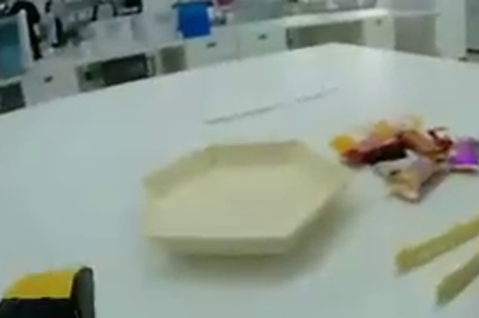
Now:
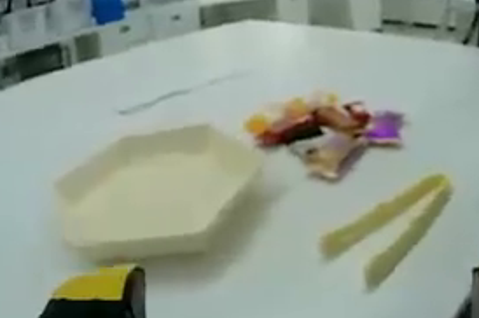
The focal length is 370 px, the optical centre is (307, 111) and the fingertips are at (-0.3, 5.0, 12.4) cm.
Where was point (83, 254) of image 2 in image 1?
[168, 247]
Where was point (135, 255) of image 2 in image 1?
[217, 254]
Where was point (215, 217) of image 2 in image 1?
[299, 225]
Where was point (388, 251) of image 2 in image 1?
[461, 270]
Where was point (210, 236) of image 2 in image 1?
[293, 242]
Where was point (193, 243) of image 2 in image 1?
[275, 247]
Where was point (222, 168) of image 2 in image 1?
[308, 181]
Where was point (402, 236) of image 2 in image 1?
[475, 258]
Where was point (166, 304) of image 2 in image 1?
[243, 303]
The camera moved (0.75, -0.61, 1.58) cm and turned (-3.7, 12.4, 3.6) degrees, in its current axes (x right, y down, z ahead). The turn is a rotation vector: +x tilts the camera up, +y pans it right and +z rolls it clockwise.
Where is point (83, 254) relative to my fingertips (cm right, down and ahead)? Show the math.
Match in image 1: (168, 247)
Lens distortion: too large to triangulate
Depth ~ 23.6 cm
Right of the camera ~ -17.7 cm
Down from the camera ~ 11.2 cm
From the fingertips = (right, down, depth) - fingertips = (-17.7, 11.2, 23.6) - (-0.3, 5.0, 12.4) = (-17.4, 6.2, 11.2) cm
Between the fingers? no
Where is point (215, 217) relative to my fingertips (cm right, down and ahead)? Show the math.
Match in image 1: (299, 225)
Lens distortion: too large to triangulate
Depth ~ 26.5 cm
Right of the camera ~ -6.9 cm
Down from the camera ~ 8.0 cm
From the fingertips = (right, down, depth) - fingertips = (-6.9, 8.0, 26.5) - (-0.3, 5.0, 12.4) = (-6.6, 3.0, 14.1) cm
Between the fingers? no
